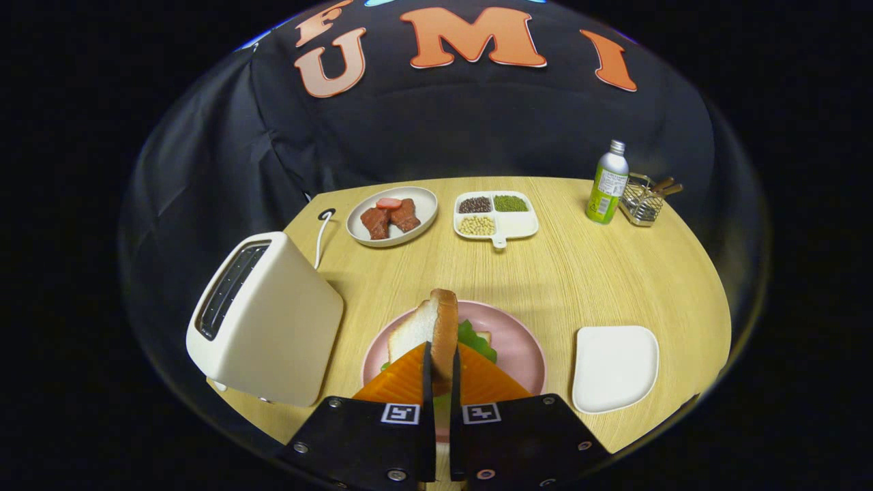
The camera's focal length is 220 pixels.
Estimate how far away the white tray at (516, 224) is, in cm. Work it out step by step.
Physical size ≈ 16.3 cm
Edge pixels: (453, 219), (537, 219)
Apparent size = 537 - 453 = 84 px
Depth = focal length * physical size / apparent size = 220 * 16.3 / 84 = 42.7 cm
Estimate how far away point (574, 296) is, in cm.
27.7
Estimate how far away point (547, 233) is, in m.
0.383
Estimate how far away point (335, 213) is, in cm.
53.7
